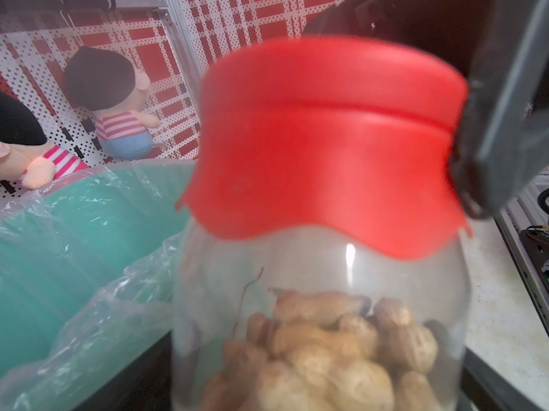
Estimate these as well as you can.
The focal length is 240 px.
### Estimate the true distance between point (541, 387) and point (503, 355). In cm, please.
roughly 3.9 centimetres

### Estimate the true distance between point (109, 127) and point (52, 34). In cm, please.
roughly 16.1 centimetres

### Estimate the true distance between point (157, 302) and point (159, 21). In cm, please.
roughly 69.7 centimetres

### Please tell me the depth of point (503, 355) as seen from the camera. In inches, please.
10.6 inches from the camera.

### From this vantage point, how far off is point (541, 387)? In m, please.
0.239 metres from the camera.

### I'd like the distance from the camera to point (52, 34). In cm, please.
It's about 45.2 centimetres away.

